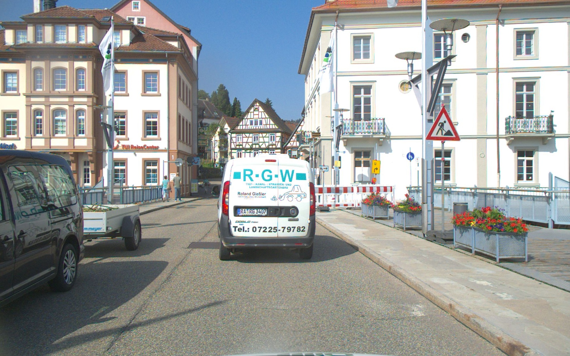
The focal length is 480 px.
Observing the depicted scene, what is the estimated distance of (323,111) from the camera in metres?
27.7

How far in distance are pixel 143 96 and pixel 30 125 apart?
841 centimetres

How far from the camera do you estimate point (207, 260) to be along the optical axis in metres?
8.74

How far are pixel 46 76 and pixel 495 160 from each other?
31384 mm

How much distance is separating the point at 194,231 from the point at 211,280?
6.57 m

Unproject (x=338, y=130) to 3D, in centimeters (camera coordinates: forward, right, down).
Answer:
(2301, 233, -203)

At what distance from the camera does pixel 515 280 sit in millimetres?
6689

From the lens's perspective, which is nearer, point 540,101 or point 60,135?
point 540,101

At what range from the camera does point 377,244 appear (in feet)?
33.8

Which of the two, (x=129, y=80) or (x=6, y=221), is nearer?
(x=6, y=221)

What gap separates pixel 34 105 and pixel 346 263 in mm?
34067

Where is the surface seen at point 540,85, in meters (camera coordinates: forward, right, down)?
(26.53, 13.88, -4.72)

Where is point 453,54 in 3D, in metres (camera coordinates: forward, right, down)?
(9.96, 3.40, -2.39)

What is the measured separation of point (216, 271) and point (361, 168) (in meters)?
20.6

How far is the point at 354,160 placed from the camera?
27628 mm

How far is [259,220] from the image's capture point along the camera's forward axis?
325 inches

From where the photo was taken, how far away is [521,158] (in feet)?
88.0

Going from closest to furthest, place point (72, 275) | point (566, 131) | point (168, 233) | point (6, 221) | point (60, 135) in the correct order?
point (6, 221) < point (72, 275) < point (168, 233) < point (566, 131) < point (60, 135)

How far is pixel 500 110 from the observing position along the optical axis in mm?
26763

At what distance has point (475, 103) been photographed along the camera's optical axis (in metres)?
26.9

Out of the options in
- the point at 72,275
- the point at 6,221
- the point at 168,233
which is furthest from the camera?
the point at 168,233

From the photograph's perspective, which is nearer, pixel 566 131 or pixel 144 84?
pixel 566 131

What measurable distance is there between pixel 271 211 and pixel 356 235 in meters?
4.12
